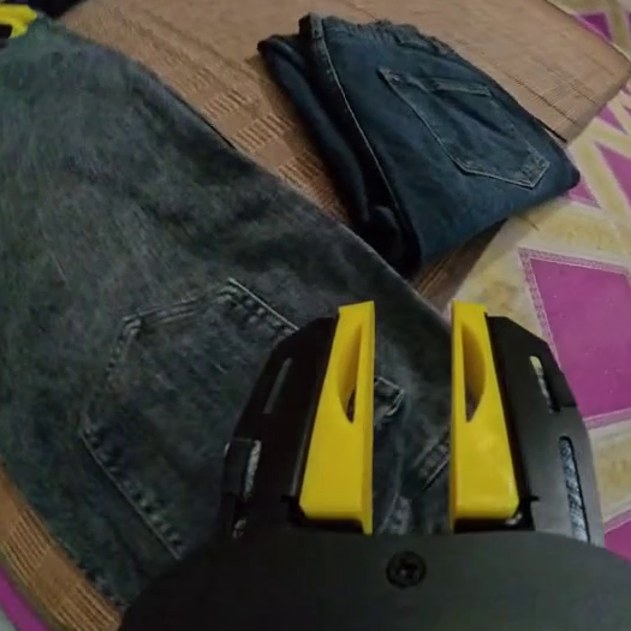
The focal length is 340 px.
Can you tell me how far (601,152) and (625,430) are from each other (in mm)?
487

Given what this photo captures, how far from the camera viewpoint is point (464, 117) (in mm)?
312

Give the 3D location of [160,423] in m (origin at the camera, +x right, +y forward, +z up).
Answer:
(-0.101, 0.205, -0.066)

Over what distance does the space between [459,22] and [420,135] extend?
0.56 m

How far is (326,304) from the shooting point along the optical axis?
0.24 meters

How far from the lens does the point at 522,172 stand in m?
0.28

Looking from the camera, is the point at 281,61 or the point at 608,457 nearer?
the point at 608,457

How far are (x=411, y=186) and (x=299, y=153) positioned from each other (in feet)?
0.40

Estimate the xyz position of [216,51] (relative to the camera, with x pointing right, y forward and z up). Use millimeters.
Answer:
(-157, 378, 344)

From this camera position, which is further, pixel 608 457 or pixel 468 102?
pixel 468 102

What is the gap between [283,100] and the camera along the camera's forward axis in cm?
34.1

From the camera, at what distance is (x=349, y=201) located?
0.28m

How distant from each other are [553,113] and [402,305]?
520mm

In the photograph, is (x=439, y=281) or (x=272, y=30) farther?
(x=272, y=30)

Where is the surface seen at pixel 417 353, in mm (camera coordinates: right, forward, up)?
(66, 215, -26)

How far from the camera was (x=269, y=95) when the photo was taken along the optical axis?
0.34 m

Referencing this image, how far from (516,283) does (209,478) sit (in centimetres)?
30.2

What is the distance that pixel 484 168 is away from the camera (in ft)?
0.90

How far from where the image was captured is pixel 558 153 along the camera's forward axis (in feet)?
1.03

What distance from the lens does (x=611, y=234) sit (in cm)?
32.8

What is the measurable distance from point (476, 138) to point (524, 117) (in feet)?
0.41
